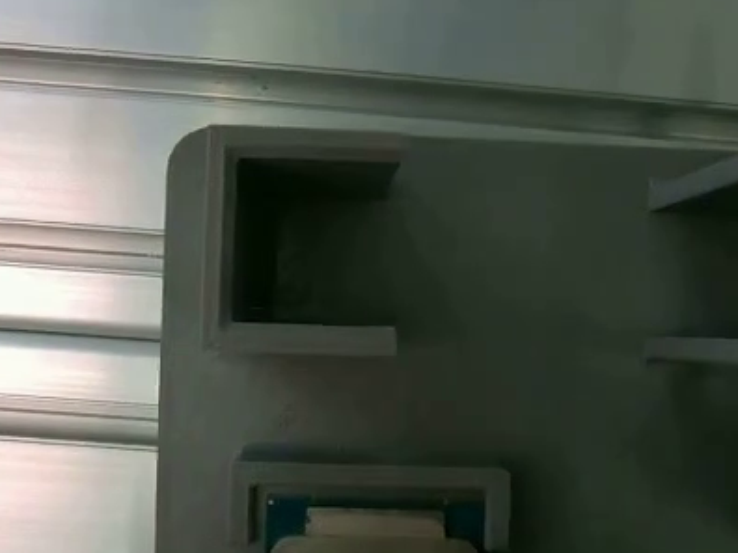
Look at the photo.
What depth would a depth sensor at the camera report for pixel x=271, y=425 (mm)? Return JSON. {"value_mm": 159}
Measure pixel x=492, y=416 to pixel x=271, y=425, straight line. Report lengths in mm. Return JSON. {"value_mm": 49}
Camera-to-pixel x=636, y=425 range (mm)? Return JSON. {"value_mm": 166}
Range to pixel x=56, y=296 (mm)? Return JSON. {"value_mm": 165}
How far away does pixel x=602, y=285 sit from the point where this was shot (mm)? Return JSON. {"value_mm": 167}
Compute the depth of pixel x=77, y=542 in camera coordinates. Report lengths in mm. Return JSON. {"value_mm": 162}
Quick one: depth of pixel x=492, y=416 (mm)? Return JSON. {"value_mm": 164}
